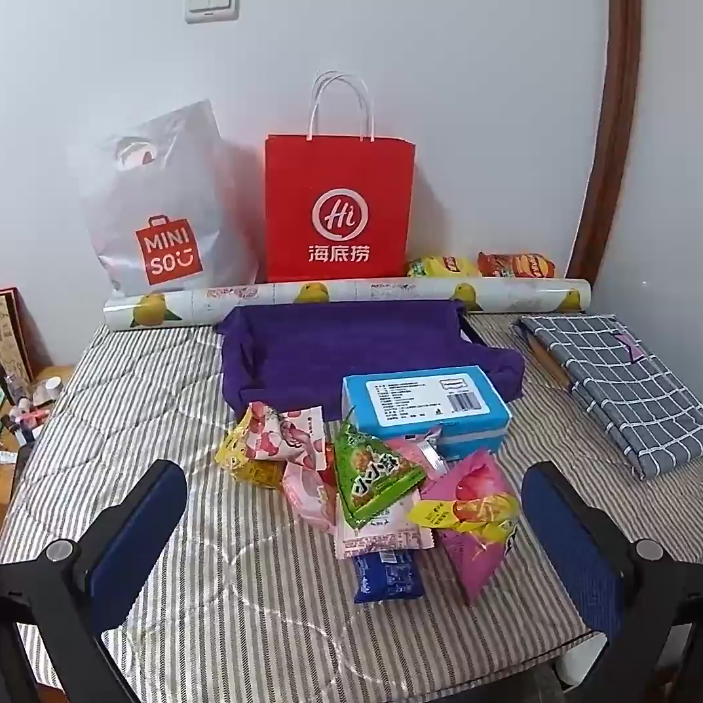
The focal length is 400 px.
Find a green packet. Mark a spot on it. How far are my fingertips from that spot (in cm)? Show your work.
Where the fingertips would meet: at (353, 454), depth: about 13.1 cm
Green packet: at (374, 477), depth: about 29.6 cm
Ahead = object depth - fingertip depth = 29.6 - 13.1 = 16.5 cm
Right of the fingertips: about 1.5 cm
Down from the fingertips: about 6.3 cm
Straight-line distance = sqrt(ahead^2 + right^2 + down^2) = sqrt(16.5^2 + 1.5^2 + 6.3^2) = 17.7 cm
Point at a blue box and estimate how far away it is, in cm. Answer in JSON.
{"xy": [458, 401], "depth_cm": 38.9}
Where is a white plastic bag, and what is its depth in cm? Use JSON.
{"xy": [163, 229], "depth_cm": 52.1}
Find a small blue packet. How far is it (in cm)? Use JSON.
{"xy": [388, 575], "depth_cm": 27.0}
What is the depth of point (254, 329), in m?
0.557
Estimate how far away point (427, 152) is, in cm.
66.5
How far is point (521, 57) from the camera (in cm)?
56.7
